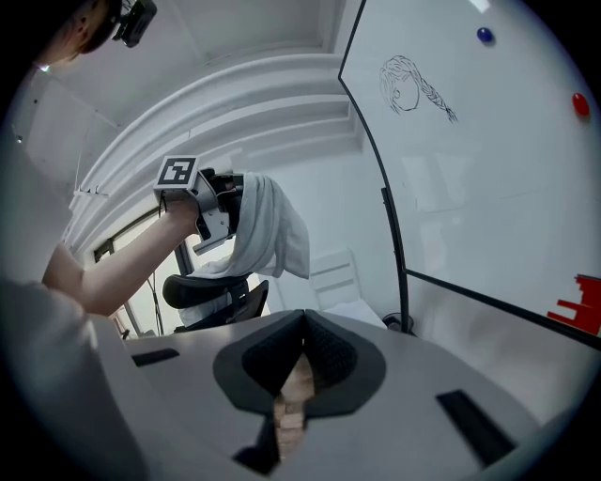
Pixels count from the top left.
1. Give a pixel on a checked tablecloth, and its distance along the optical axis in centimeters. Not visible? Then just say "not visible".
not visible
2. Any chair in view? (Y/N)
Y
